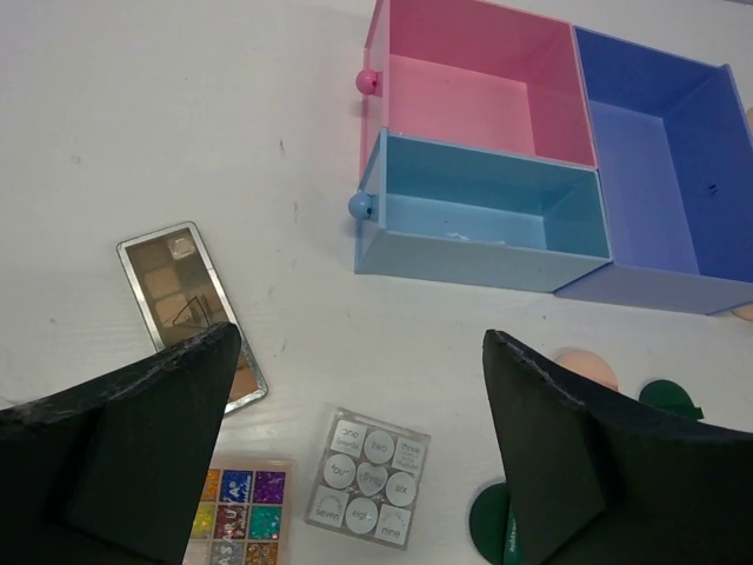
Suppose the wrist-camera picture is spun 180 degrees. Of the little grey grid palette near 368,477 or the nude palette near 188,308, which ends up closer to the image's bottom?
the nude palette

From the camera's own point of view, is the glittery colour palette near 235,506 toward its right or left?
left

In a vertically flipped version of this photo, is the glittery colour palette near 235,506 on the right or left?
left

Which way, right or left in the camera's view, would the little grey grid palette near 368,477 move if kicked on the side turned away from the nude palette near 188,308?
left

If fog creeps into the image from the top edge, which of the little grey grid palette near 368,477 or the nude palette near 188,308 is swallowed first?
the nude palette

